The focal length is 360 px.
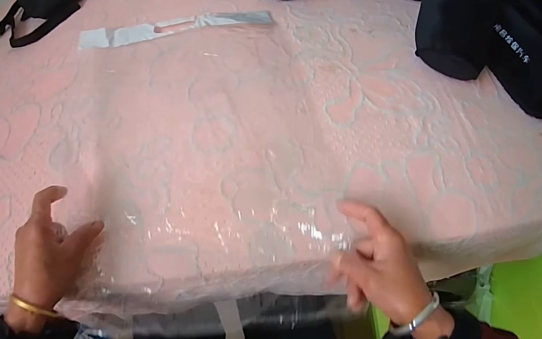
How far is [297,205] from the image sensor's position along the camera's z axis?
1.259 feet

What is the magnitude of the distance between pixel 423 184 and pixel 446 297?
0.605 metres

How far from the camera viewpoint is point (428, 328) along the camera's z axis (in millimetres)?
277

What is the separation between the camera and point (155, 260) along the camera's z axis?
0.337 metres

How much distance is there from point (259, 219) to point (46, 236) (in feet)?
0.697

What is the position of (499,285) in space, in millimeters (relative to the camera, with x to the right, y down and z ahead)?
(699, 297, 870)

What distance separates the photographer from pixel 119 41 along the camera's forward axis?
50.5 centimetres

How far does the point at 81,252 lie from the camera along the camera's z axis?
1.011ft

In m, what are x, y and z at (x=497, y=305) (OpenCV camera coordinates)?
(0.698, 0.354, 0.856)

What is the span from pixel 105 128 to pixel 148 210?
13.8 cm

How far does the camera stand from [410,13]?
0.623 metres

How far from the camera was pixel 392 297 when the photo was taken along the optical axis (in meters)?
0.289

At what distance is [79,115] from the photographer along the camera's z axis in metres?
0.433

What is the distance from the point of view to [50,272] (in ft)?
0.868

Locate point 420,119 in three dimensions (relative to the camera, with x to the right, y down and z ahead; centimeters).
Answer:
(21.0, -7.6, 46.8)
